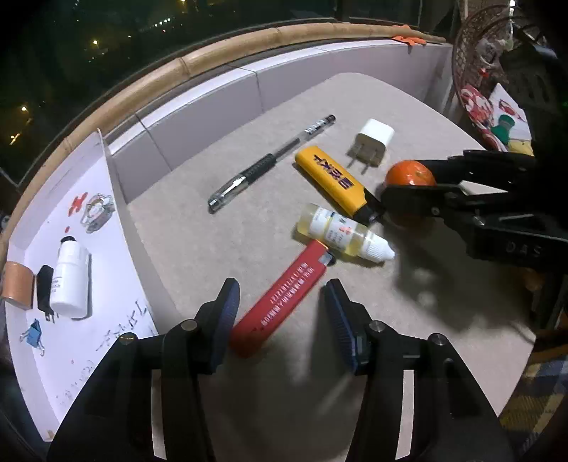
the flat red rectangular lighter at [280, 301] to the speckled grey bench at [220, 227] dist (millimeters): 70
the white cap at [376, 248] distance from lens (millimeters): 120
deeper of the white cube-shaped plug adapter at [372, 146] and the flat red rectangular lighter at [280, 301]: white cube-shaped plug adapter
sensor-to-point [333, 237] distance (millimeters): 126
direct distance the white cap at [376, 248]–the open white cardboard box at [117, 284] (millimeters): 188
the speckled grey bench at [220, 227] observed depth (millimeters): 152
